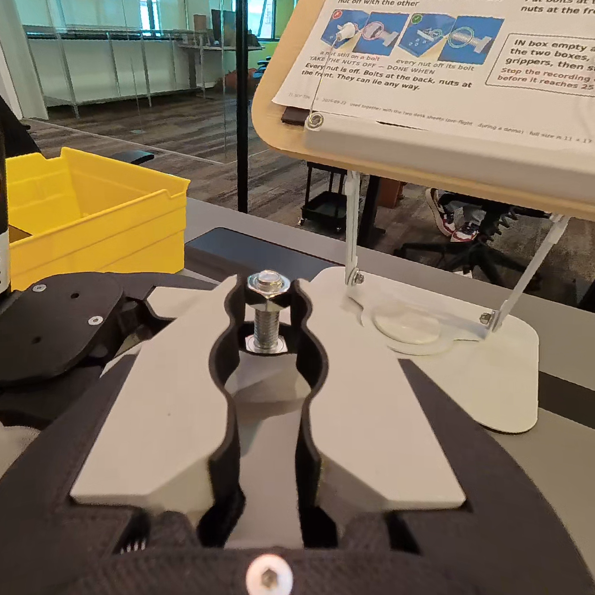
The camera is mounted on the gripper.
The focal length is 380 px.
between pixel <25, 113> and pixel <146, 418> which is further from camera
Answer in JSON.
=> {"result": "pixel <25, 113>"}
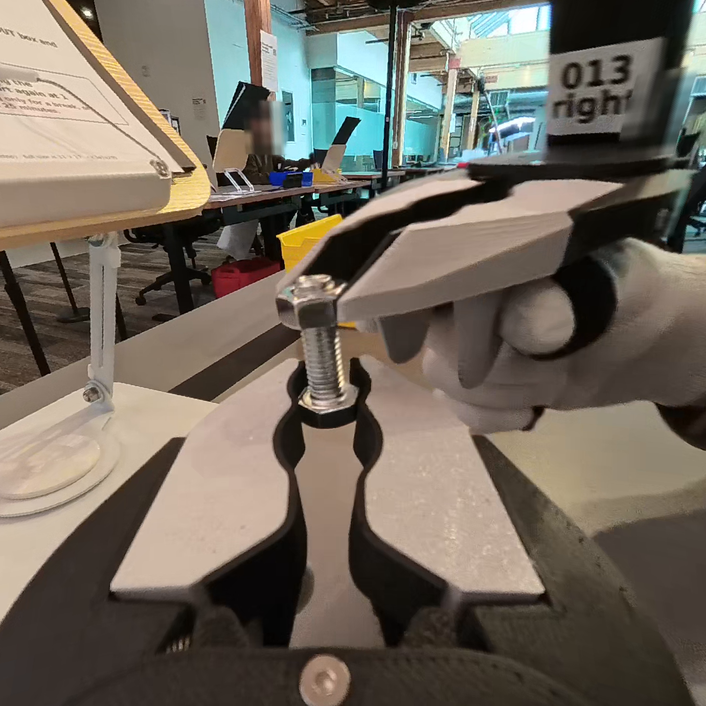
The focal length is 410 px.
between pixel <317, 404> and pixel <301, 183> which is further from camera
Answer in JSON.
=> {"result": "pixel <301, 183>"}
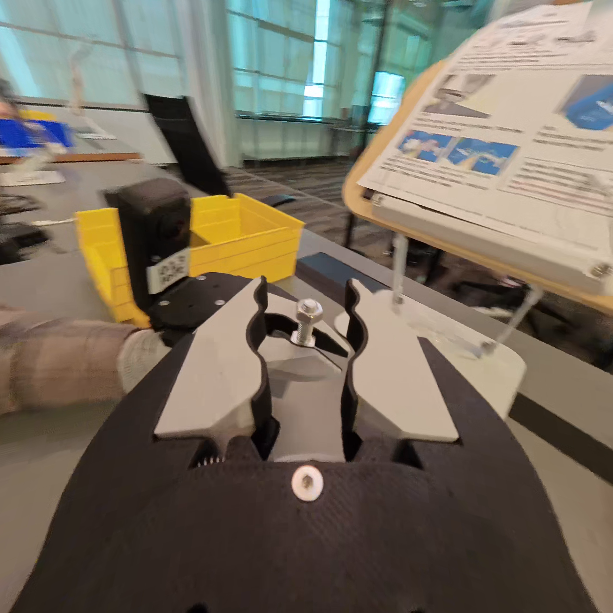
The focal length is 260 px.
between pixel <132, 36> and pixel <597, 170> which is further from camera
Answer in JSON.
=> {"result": "pixel <132, 36>"}
